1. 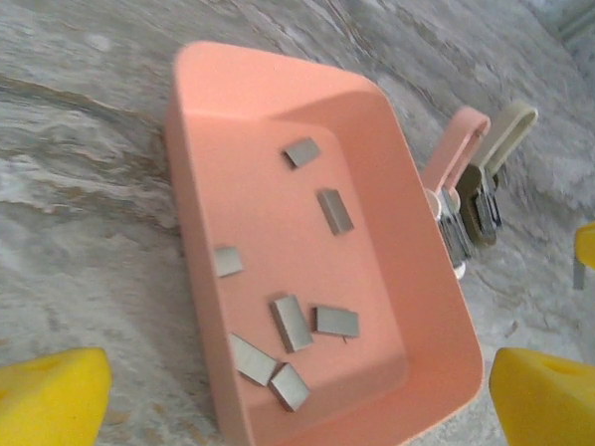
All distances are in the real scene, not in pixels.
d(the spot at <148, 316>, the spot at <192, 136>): 9 centimetres
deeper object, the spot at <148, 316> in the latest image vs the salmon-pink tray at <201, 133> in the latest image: the salmon-pink tray at <201, 133> in the latest image
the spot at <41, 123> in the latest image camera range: 16 centimetres
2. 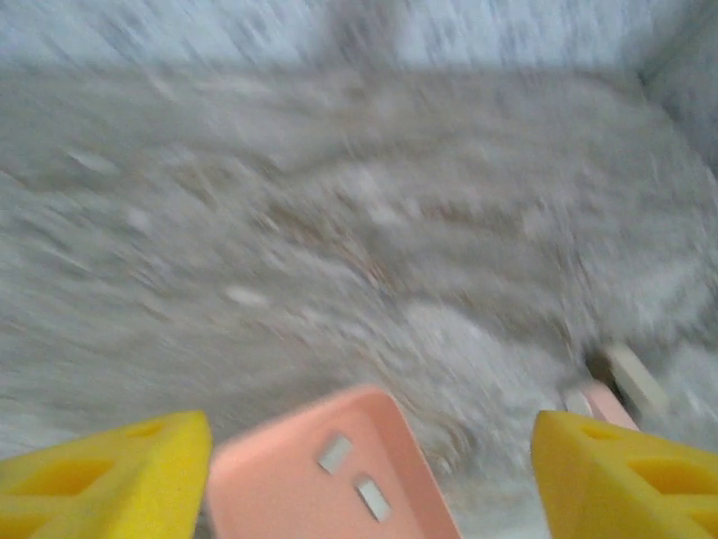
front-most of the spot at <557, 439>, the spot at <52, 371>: the spot at <557, 439>
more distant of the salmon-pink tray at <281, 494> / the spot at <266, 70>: the spot at <266, 70>
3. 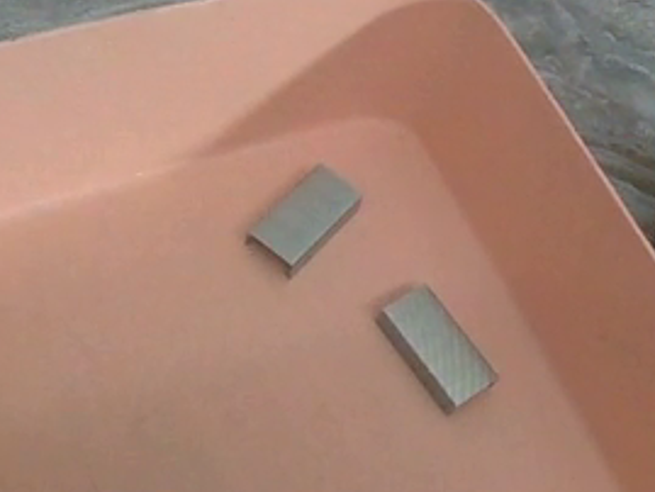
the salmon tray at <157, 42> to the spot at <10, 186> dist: 4 centimetres
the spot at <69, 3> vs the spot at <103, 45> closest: the spot at <103, 45>
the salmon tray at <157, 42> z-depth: 19 centimetres
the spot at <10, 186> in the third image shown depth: 20 centimetres
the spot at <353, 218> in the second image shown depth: 42 centimetres
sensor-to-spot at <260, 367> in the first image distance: 17 centimetres
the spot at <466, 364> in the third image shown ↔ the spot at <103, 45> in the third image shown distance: 9 centimetres
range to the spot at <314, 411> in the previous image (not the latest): 29 centimetres
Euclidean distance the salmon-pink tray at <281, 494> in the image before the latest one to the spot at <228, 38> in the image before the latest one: 42 centimetres
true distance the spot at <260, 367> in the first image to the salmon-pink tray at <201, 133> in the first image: 12 centimetres
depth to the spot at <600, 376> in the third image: 19 centimetres
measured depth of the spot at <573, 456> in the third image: 20 centimetres
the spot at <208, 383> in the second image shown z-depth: 31 centimetres
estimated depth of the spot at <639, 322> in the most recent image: 18 centimetres
